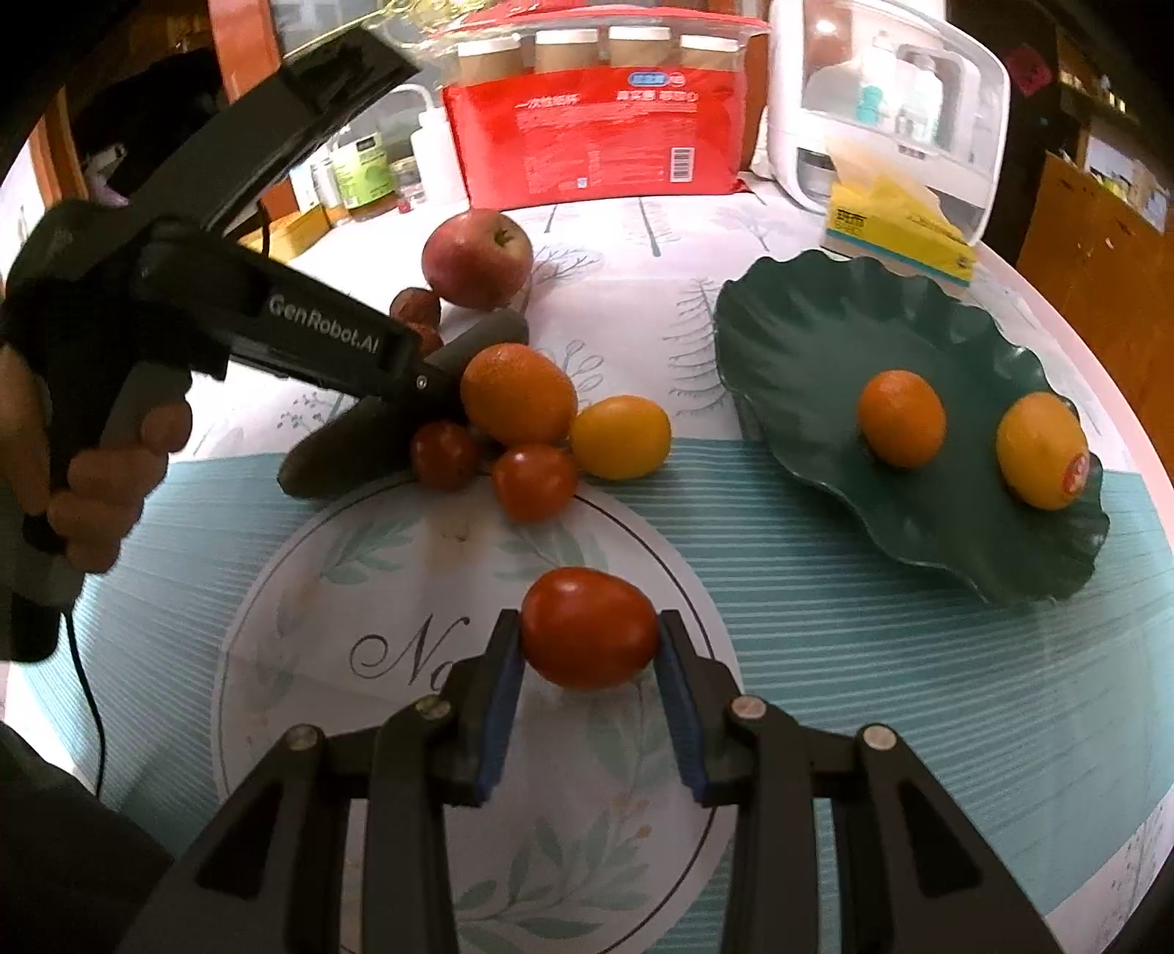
(1) Let me know whether the red tomato exceeds 2 in in width.
Solution: No.
(2) Can you estimate how far the red tomato near column 589, row 628 is from the orange fruit near column 901, row 417, in inches?
Solution: 5.3 in.
(3) How far from the camera would you say the red tomato is, in inches?
Solution: 4.1 in.
